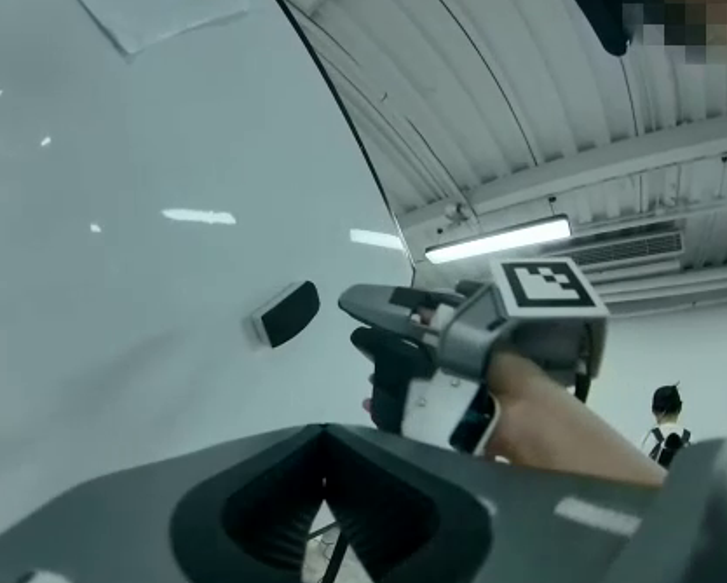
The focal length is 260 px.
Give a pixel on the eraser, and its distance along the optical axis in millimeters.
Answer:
(288, 316), 336 millimeters

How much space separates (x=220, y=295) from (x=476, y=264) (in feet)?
7.942

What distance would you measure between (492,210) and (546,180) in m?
0.437

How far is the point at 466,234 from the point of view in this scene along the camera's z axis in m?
2.061

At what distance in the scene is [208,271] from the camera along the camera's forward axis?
9.86 inches

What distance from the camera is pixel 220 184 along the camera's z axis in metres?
0.257

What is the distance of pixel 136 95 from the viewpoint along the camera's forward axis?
15.9 centimetres

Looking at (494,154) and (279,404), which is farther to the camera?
(494,154)

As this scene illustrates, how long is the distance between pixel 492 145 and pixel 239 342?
182.2 centimetres

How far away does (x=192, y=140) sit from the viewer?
0.724ft

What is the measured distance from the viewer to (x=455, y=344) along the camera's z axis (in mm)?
147

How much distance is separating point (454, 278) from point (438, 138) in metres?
1.419

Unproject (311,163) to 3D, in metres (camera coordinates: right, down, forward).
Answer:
(-0.082, -0.211, 0.401)

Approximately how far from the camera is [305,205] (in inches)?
15.54

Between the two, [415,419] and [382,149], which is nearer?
[415,419]

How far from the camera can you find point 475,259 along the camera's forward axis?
2304 mm

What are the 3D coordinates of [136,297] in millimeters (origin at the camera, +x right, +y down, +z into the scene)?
(-200, 4, 184)
